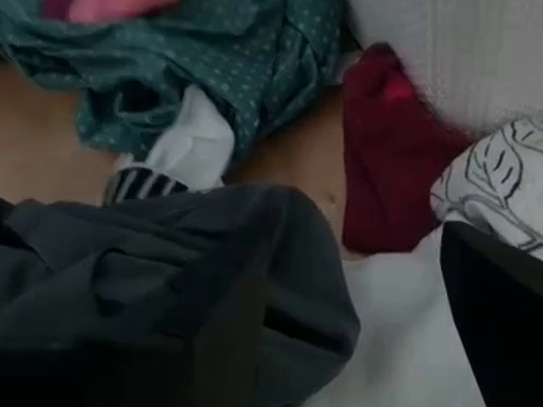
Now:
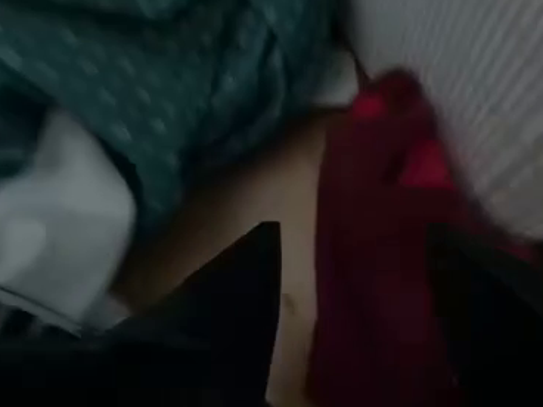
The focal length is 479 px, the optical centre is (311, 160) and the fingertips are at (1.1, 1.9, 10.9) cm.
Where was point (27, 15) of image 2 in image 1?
[176, 37]
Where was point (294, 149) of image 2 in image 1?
[326, 116]
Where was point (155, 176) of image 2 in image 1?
[244, 111]
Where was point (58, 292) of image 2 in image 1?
[196, 178]
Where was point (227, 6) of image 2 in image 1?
[277, 26]
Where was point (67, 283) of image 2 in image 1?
[201, 173]
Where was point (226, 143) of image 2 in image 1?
[284, 108]
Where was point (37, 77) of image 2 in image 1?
[183, 63]
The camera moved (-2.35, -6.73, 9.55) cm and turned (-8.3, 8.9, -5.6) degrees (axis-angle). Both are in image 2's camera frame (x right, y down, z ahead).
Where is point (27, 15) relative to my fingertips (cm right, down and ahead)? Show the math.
Same point in image 1: (176, 37)
Lens distortion: small
Without the rotation = (176, 37) rotated by (8.3, -8.9, 5.6) degrees = (99, -69)
Parallax in y = -69 - 15 = -84 px
Pixels from centre = -69 - 160 = -229 px
Depth = (focal length · move down - pixels from centre · move ahead) / parallax = (479 · (-6.73) - (-229) · 9.55) / (-84) = (-3223.67 - (-2186.95)) / (-84) = -1036.72 / (-84) = 12.3 cm
Right of the camera = (x - centre x) · depth / focal length = (27 - 311) · 12.3 / 479 = -7.3 cm
Down from the camera = (y - centre y) · depth / focal length = (15 - 160) · 12.3 / 479 = -3.7 cm
Offset = (right, down, depth) - fingertips = (-7.3, -3.7, 12.3) - (1.1, 1.9, 10.9) = (-8.4, -5.6, 1.4) cm
Is that point where the fingertips would close? no
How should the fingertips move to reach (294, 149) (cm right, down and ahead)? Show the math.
Same point in image 1: (326, 116)
Lens distortion: small
Without the rotation = (326, 116) rotated by (8.3, -8.9, 5.6) degrees = (259, 42)
Parallax in y = 42 - 149 = -107 px
Pixels from centre = 42 - 160 = -118 px
Depth = (focal length · move down - pixels from centre · move ahead) / parallax = (479 · (-6.73) - (-118) · 9.55) / (-107) = (-3223.67 - (-1126.9)) / (-107) = -2096.77 / (-107) = 19.6 cm
Right of the camera = (x - centre x) · depth / focal length = (294 - 311) · 19.6 / 479 = -0.7 cm
Down from the camera = (y - centre y) · depth / focal length = (149 - 160) · 19.6 / 479 = -0.5 cm
Offset = (right, down, depth) - fingertips = (-0.7, -0.5, 19.6) - (1.1, 1.9, 10.9) = (-1.8, -2.4, 8.7) cm
Is that point where the fingertips would close? no
